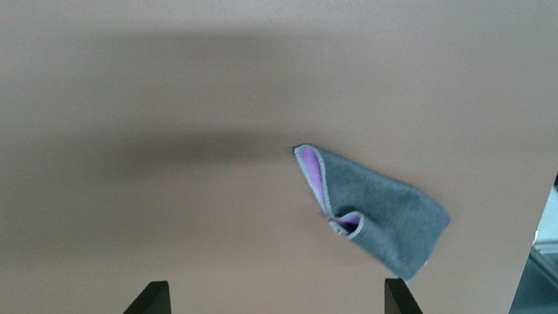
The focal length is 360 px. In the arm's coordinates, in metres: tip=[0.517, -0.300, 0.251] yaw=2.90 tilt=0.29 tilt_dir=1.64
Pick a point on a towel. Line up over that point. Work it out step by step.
Towel: pixel (385, 215)
Spot straight below the gripper: (268, 117)
Error right in the image: about 0.139 m
Error up in the image: about -0.130 m
Image right, in the arm's axes = (cos(yaw), sin(yaw)) = (cos(2.90), sin(2.90)) = (-0.971, 0.239)
Image up, in the arm's axes = (-sin(yaw), cos(yaw)) = (-0.239, -0.971)
Move = error right * image right + error up * image up = 0.139 * (-0.971, 0.239) + (-0.130) * (-0.239, -0.971) = (-0.104, 0.159) m
New position = tip + move = (0.517, -0.300) + (-0.104, 0.159) = (0.413, -0.141) m
Distance to move = sqrt((-0.104)^2 + 0.159^2) = 0.190 m
Lined up before the move (within 0.02 m)? 0.190 >= 0.02, so no
